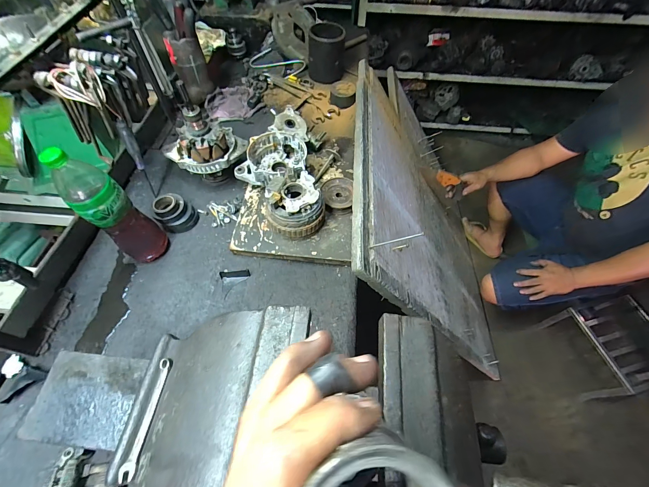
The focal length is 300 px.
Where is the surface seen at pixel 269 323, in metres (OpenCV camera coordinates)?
(-0.055, 0.079, 0.293)

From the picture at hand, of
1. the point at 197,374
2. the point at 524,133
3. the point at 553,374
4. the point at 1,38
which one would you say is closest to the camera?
the point at 197,374

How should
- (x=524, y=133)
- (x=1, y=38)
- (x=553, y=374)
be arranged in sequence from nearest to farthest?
1. (x=1, y=38)
2. (x=553, y=374)
3. (x=524, y=133)

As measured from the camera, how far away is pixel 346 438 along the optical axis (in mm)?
115

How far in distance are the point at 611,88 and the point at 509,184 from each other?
47.5 cm

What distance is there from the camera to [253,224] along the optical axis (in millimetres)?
661

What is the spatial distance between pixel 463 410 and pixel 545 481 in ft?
4.34

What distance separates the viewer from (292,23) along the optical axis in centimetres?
100.7

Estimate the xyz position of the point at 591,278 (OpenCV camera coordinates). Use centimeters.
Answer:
(97.3, 12.6, 108.4)

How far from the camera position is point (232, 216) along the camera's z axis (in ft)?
2.29

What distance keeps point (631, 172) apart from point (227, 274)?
1.23m

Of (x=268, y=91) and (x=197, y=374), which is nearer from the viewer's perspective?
(x=197, y=374)

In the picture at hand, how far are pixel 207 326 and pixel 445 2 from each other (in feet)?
6.45

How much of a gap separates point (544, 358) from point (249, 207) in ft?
5.24

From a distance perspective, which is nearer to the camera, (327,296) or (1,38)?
(327,296)

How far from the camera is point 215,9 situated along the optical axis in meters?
1.03

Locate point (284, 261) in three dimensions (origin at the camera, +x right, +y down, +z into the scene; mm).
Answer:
(-88, 39, 647)

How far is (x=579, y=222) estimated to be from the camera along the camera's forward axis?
107.9 cm

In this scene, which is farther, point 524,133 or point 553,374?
point 524,133

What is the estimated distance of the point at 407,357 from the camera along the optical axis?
27.5cm

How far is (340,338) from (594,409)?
162.2cm

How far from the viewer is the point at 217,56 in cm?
104.2

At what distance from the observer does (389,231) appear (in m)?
0.65
